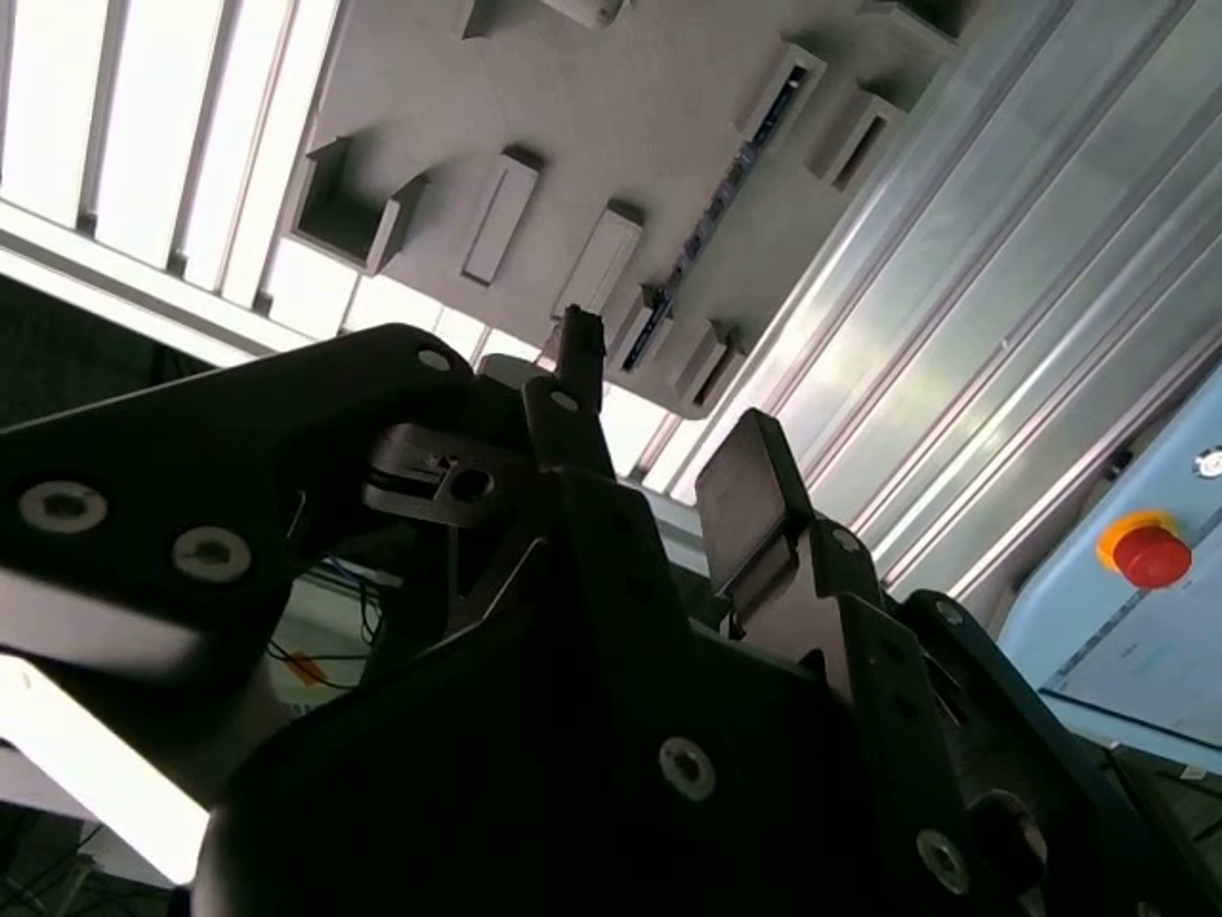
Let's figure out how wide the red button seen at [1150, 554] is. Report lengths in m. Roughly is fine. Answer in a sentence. In reality, the red button seen at [1150, 554] is 0.03 meters wide.
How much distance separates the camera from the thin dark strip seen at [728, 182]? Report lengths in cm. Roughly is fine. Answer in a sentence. The distance between the lens and the thin dark strip seen at [728, 182] is 31 centimeters.
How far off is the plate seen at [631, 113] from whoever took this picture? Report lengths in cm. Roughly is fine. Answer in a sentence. In this image, the depth of the plate seen at [631, 113] is roughly 30 centimeters.
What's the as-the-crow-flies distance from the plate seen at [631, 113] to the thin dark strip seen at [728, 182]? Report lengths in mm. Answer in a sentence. The plate seen at [631, 113] and the thin dark strip seen at [728, 182] sit about 47 millimeters from each other.
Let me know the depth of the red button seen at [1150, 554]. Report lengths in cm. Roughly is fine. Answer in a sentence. The camera is separated from the red button seen at [1150, 554] by 35 centimeters.
